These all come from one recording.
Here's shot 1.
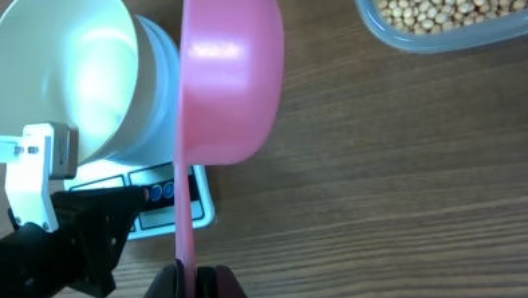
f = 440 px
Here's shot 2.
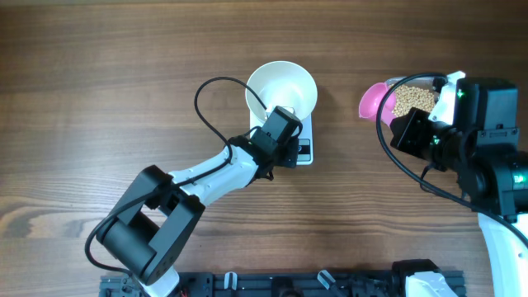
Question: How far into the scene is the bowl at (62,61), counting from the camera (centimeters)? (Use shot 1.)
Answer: 40.1

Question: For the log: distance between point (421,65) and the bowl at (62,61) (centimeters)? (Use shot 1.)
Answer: 32.3

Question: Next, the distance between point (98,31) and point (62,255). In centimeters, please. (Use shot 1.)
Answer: 21.3

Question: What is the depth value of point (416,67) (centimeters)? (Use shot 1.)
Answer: 35.5

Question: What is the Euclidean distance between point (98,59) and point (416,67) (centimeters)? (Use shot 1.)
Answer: 27.8

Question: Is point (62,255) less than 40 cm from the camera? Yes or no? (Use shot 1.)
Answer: yes

